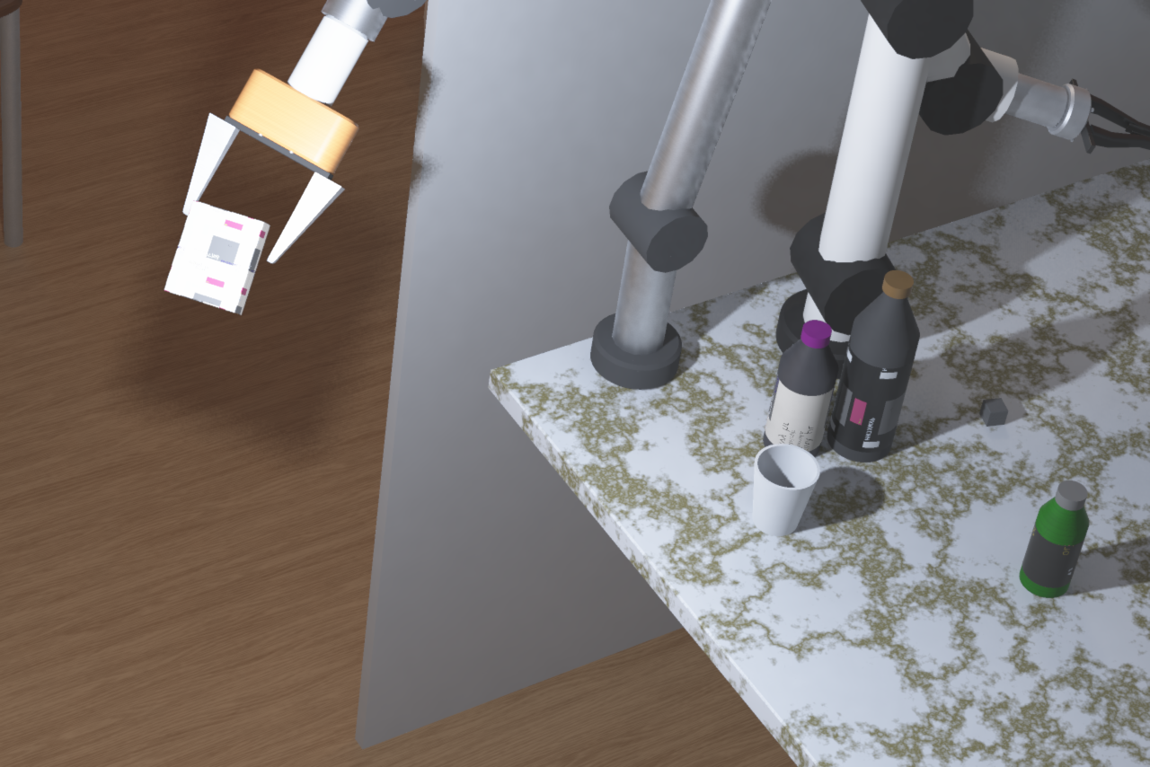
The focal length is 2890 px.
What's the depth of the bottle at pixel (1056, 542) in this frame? I'd estimate 2.89 m.
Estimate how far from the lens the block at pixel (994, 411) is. About 3.11 m from the camera.
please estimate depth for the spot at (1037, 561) 2.91 m.
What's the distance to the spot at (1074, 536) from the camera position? Somewhere near 2.88 m.
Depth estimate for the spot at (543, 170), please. That's 3.19 m.
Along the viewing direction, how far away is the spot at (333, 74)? Maybe 2.70 m.
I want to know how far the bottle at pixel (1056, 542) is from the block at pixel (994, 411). roughly 0.26 m
